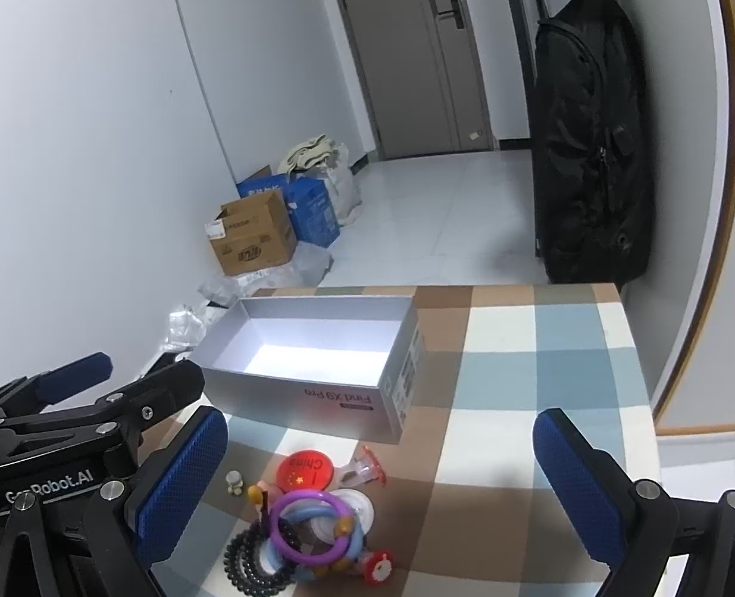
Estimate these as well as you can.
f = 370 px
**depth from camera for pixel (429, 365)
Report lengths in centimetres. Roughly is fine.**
30

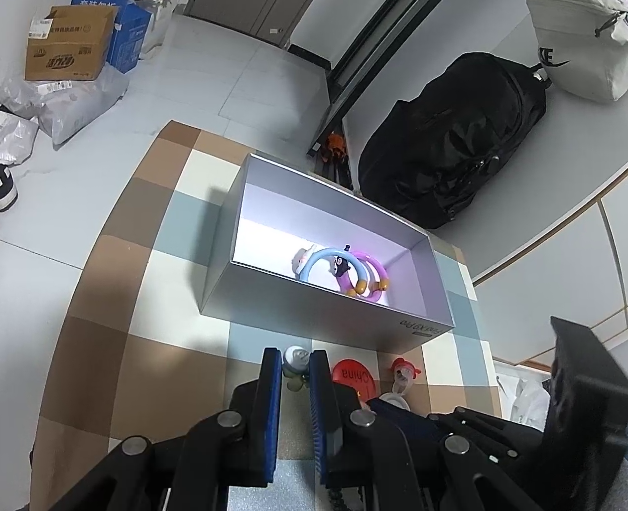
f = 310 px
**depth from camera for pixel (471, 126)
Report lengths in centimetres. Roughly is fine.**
44

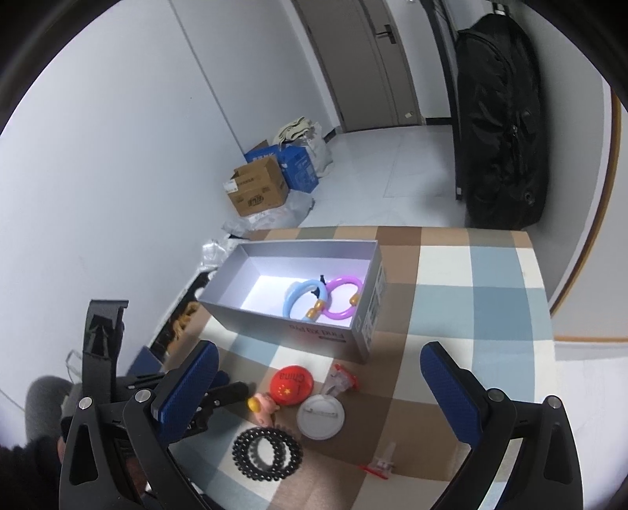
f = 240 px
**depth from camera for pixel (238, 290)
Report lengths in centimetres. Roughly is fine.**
30

